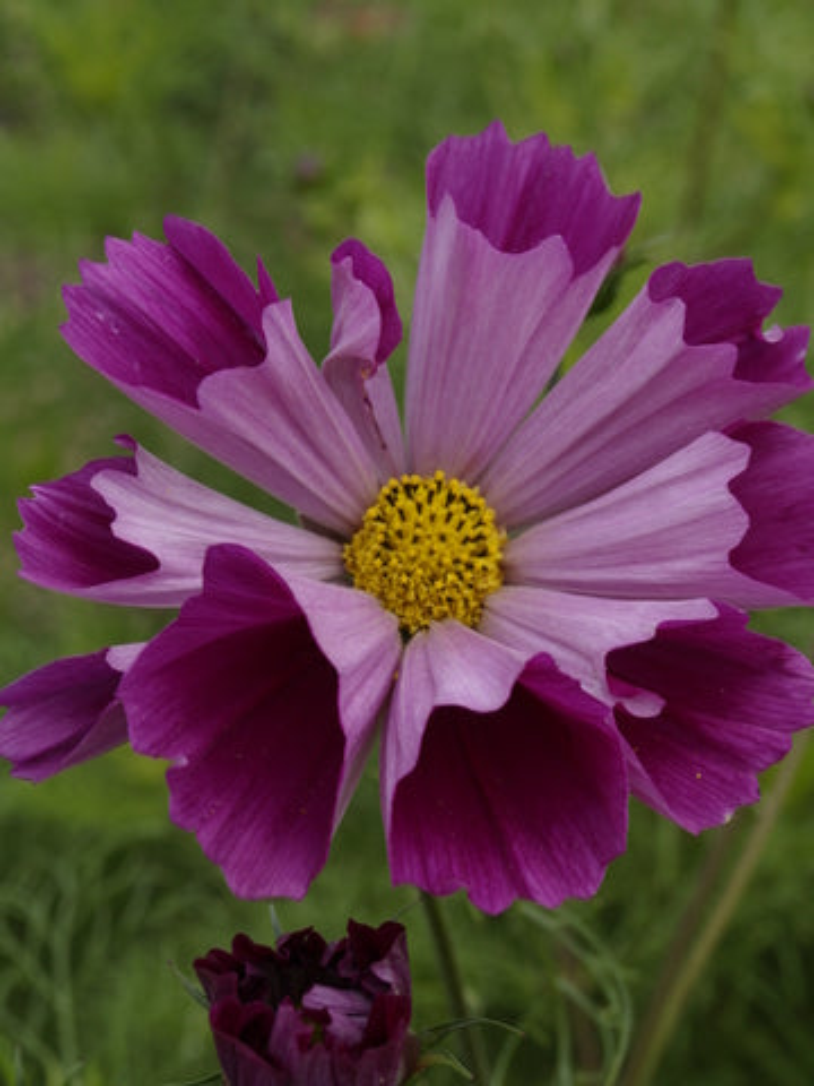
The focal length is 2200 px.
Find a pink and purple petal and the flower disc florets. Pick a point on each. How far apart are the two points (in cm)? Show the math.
Pink and purple petal: at (503, 288), depth ≈ 19.5 cm
Flower disc florets: at (428, 550), depth ≈ 19.5 cm
Gap across the image ≈ 2.4 cm
Depth gap = 19.5 - 19.5 = 0.0 cm
Straight-line distance = √(gap across the image² + depth gap²) = √(2.4² + 0.0²) = 2.4 cm
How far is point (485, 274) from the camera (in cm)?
19.5
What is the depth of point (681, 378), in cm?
19.0
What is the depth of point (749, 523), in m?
0.188
